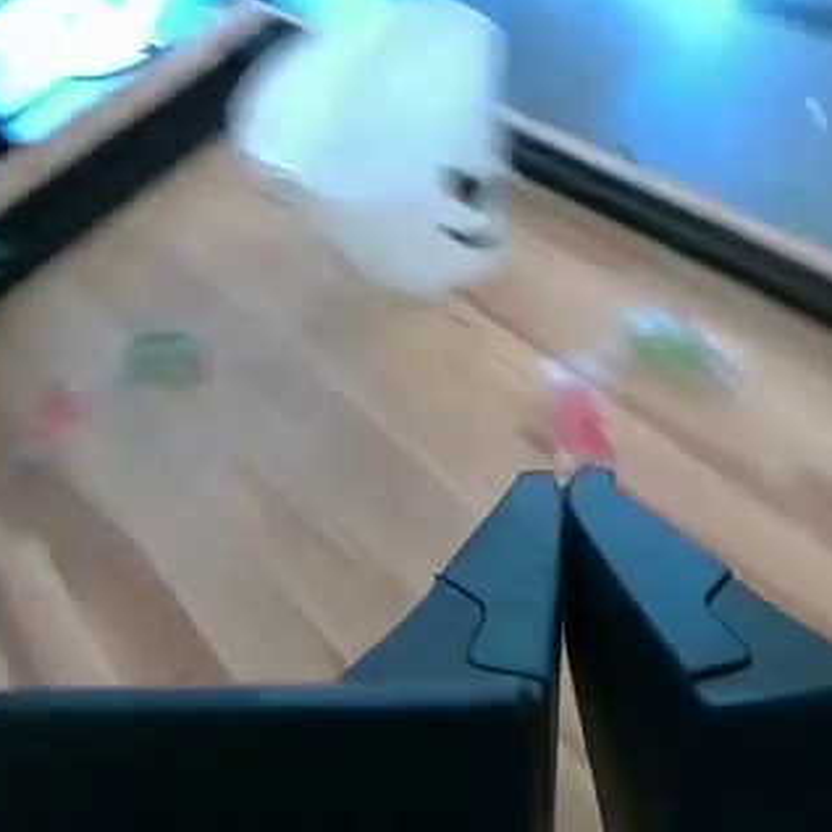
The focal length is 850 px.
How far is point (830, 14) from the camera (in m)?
1.984
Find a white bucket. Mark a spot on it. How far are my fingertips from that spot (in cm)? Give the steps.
Where the fingertips would meet: at (568, 505), depth: about 10.9 cm
White bucket: at (408, 185), depth: about 43.9 cm
Forward = object depth - fingertip depth = 43.9 - 10.9 = 33.0 cm
Right of the fingertips: about -5.0 cm
Down from the fingertips: about -10.9 cm
Total distance = sqrt(forward^2 + right^2 + down^2) = sqrt(33.0^2 + (-5.0)^2 + (-10.9)^2) = 35.1 cm
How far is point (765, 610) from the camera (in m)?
0.069
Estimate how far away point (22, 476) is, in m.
0.511
